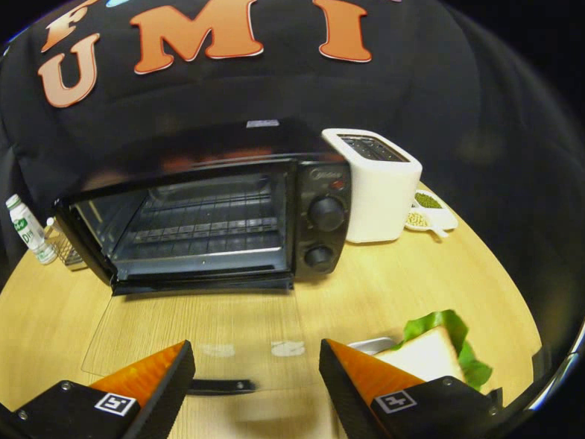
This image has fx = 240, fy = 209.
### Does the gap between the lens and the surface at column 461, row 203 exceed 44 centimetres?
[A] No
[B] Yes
B

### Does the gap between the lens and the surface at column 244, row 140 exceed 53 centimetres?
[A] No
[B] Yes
A

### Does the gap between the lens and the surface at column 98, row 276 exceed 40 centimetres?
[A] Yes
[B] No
B

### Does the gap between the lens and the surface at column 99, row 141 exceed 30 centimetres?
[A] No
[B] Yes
B

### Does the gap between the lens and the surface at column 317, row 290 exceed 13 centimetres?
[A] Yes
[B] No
A

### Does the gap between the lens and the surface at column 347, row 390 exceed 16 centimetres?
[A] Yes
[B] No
B

